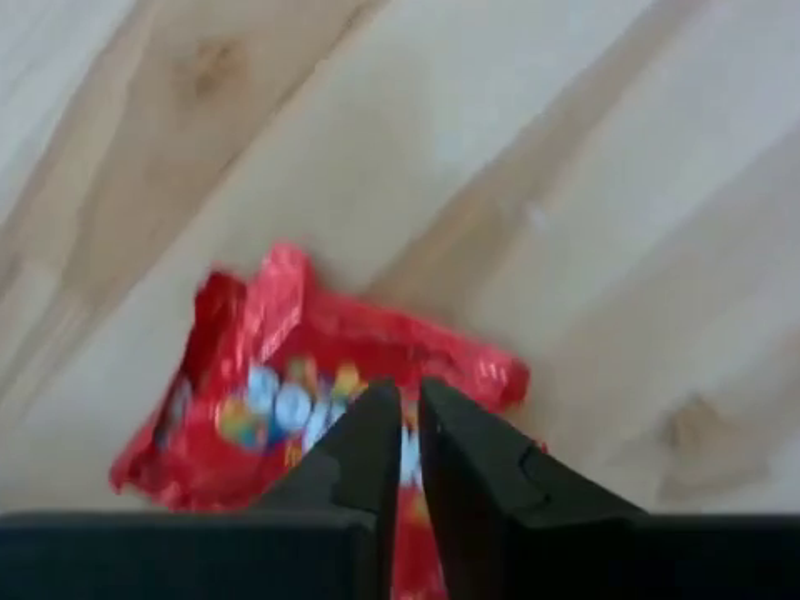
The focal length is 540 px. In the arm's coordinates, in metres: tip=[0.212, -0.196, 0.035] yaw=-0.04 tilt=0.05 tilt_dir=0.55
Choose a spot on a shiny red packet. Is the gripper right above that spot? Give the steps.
Shiny red packet: pixel (239, 415)
Going straight down, the gripper lands at: (395, 344)
Error right in the image ~ -0.040 m
Error up in the image ~ -0.019 m
Image right, in the arm's axes = (cos(yaw), sin(yaw)) = (cos(-0.04), sin(-0.04)) = (0.999, -0.040)
Image up, in the arm's axes = (-sin(yaw), cos(yaw)) = (0.040, 0.999)
Move = error right * image right + error up * image up = -0.040 * (0.999, -0.040) + (-0.019) * (0.040, 0.999) = (-0.041, -0.017) m
Goal = tip + move = (0.212, -0.196) + (-0.041, -0.017) = (0.171, -0.213) m
Length of the move = sqrt((-0.041)**2 + (-0.017)**2) = 0.044 m
Lined up (within 0.02 m)? 0.044 >= 0.02, so no
